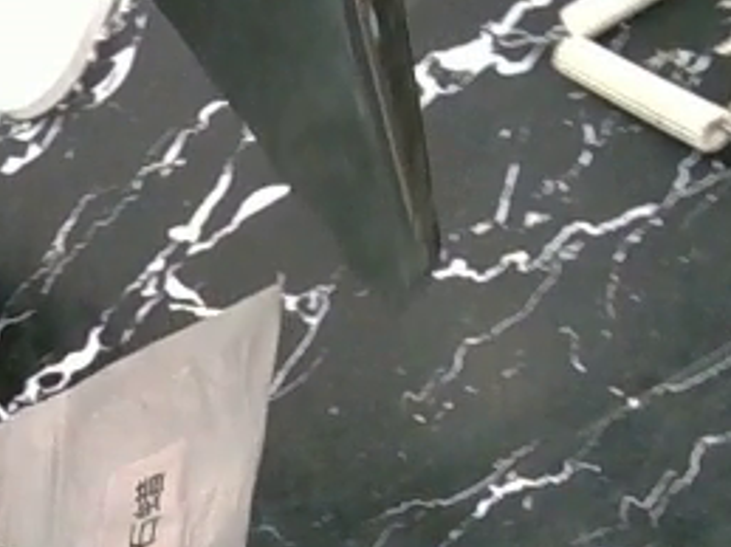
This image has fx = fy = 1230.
closest to lens, the spot at pixel <263, 71> or the spot at pixel <715, 187>: the spot at pixel <263, 71>
closest to lens, the spot at pixel <608, 145> or the spot at pixel <278, 226>: the spot at pixel <608, 145>
Distance (the spot at pixel <173, 164>, the spot at pixel <153, 29>): 6.2 cm
